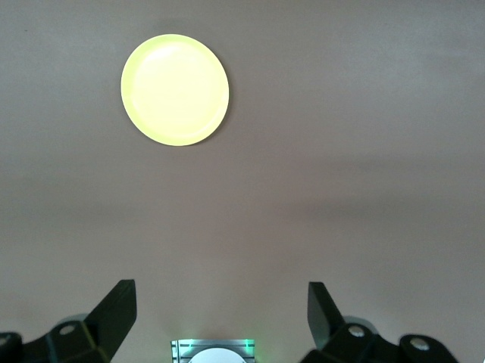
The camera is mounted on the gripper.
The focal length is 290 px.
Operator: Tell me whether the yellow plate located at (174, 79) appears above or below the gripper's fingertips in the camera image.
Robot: above
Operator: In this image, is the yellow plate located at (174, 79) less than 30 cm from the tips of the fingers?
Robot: no
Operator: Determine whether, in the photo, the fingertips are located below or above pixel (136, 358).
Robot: above
